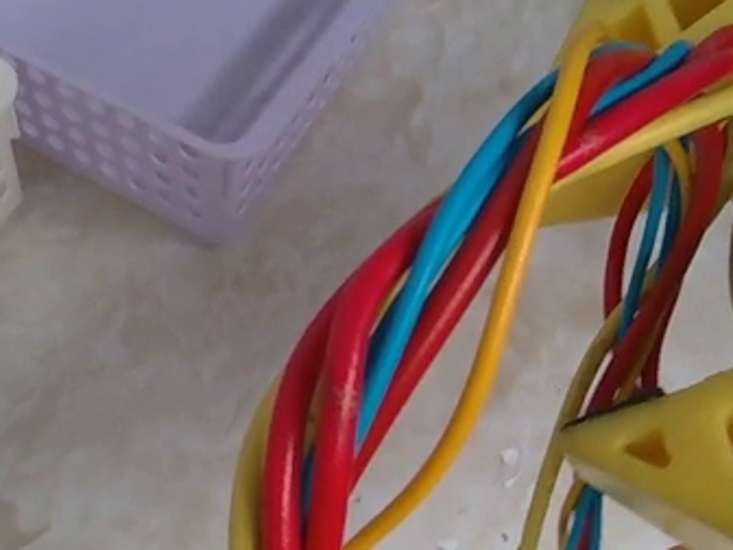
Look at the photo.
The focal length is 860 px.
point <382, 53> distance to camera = 46.8 cm
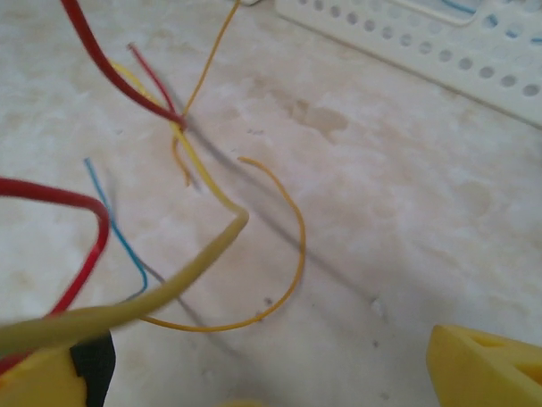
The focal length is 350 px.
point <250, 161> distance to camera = 20.9 cm
